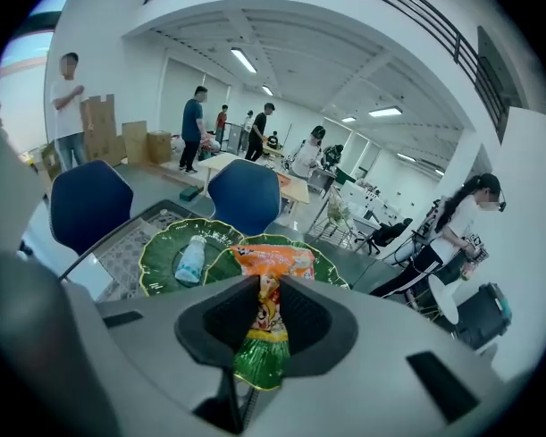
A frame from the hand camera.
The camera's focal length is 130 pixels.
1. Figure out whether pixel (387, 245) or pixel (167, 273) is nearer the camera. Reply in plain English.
Going with pixel (167, 273).
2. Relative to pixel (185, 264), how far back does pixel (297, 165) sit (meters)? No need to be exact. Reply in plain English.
Pixel (297, 165) is 1.6 metres farther back.
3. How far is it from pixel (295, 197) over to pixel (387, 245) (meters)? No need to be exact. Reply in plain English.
Straight line: 2.1 metres.
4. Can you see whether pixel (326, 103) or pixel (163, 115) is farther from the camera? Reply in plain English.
Pixel (326, 103) is deeper.
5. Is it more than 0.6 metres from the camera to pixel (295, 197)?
Yes
